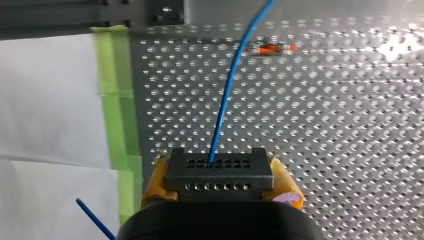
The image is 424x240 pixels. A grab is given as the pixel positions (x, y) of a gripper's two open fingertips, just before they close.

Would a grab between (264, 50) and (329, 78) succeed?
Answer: No

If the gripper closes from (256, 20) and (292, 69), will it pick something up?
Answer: Yes

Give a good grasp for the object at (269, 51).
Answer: [[272, 31], [273, 65]]

